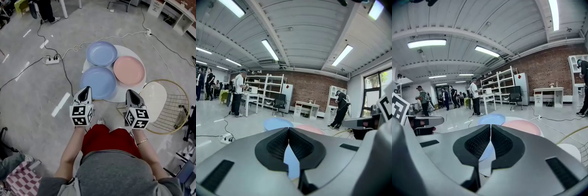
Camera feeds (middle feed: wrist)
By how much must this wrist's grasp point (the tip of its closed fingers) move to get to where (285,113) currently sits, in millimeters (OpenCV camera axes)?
(-407, 718, 2753)

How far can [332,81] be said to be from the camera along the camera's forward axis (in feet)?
9.999

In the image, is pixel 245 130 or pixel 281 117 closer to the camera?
pixel 245 130

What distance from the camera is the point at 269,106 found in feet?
9.412

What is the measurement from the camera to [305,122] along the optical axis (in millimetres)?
2198

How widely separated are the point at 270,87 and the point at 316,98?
2.871 metres

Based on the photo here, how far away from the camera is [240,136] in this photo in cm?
69.6

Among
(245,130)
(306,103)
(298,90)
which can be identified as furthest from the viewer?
(298,90)

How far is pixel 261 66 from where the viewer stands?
315.6cm

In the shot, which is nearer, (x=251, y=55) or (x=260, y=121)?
(x=260, y=121)

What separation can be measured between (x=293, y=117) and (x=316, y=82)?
2273mm

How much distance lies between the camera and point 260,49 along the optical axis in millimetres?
1991

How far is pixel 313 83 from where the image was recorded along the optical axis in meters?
3.196

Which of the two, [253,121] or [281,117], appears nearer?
[253,121]

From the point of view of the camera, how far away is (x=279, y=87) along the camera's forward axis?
338.9 cm

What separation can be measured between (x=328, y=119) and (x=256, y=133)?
2.863 m

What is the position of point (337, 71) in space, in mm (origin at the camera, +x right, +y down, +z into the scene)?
(2554, -1546, 2807)

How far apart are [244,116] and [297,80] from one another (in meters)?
3.090

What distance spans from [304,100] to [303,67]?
6.738 ft

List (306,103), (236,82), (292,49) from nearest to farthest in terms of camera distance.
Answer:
1. (236,82)
2. (292,49)
3. (306,103)

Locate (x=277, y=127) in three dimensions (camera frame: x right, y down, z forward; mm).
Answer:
(-131, 238, 424)

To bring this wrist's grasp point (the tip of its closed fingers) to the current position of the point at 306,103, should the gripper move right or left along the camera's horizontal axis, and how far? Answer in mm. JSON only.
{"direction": "right", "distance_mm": 609}

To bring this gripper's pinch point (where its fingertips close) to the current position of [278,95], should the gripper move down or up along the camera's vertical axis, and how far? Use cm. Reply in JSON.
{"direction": "up", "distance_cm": 19.4}

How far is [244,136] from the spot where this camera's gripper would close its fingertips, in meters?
1.315

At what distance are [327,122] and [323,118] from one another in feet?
1.845

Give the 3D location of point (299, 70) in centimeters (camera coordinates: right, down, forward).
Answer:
(31.0, -154.0, 310.2)

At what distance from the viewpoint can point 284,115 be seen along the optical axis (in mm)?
2459
